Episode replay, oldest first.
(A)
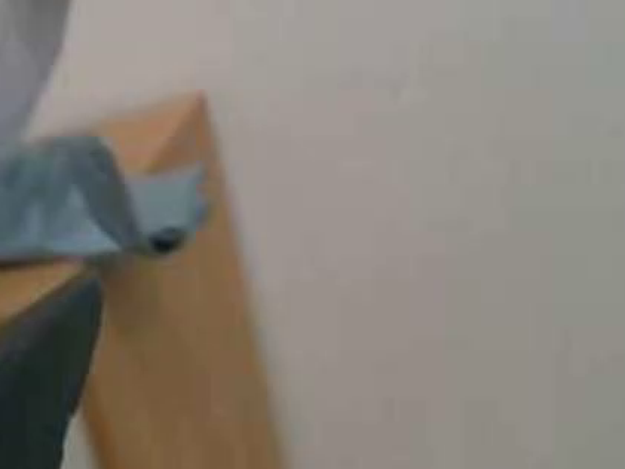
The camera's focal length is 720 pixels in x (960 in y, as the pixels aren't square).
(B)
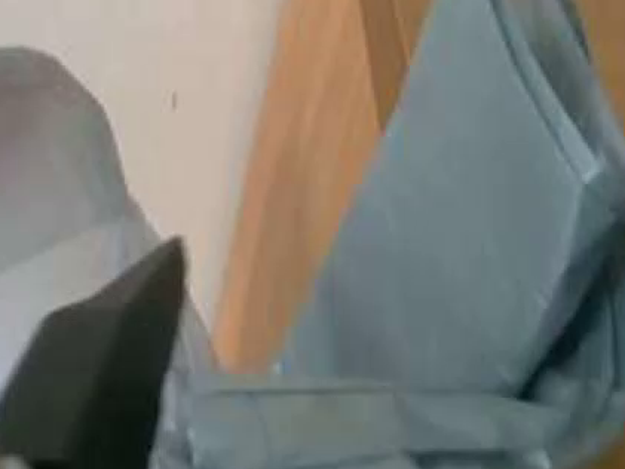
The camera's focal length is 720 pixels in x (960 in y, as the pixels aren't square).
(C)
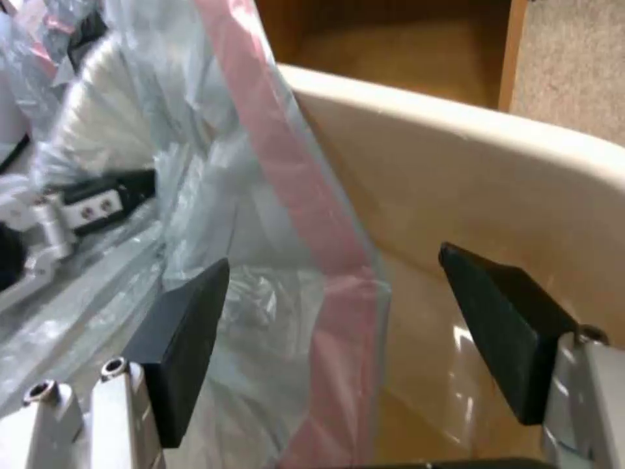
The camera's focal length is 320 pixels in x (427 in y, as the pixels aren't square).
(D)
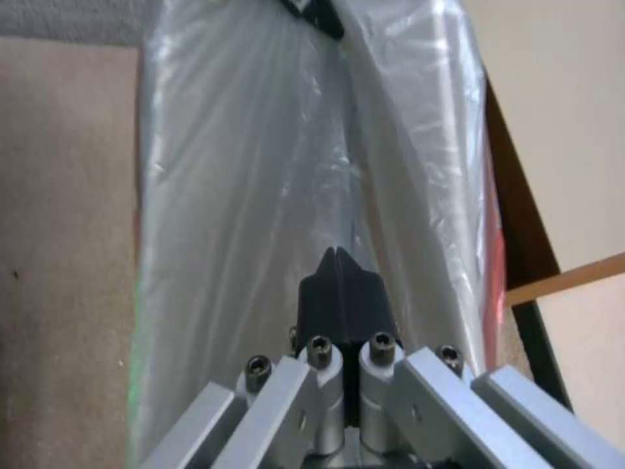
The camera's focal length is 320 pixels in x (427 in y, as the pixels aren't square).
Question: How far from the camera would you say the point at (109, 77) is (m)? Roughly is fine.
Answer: 0.44

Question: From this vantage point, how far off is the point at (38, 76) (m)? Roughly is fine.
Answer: 0.40

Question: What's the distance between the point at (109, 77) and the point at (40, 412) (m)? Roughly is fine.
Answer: 0.33

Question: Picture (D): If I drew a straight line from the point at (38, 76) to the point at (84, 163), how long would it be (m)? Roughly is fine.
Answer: 0.11

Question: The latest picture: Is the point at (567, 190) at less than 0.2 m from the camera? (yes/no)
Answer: No

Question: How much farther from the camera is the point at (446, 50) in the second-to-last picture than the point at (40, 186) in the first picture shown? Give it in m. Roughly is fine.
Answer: 0.10

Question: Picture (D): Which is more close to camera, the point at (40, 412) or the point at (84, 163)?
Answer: point at (40, 412)

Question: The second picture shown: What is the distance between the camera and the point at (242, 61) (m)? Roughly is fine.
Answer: 0.39

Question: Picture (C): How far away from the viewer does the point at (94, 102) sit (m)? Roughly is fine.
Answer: 0.18

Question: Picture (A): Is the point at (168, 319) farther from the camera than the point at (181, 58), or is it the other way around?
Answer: point at (181, 58)

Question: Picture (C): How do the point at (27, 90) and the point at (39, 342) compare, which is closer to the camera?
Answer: point at (39, 342)

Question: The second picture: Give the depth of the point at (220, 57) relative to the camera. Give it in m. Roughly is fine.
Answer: 0.39

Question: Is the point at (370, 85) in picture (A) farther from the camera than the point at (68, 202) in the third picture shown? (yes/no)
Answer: Yes

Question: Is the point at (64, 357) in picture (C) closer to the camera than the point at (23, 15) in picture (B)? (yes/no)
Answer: Yes

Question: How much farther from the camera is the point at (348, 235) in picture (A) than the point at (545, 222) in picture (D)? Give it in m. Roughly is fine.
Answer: 0.36

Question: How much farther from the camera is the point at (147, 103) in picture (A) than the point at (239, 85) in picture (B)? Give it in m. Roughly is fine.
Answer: 0.26

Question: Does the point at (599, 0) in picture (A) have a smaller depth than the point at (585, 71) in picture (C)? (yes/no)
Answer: No

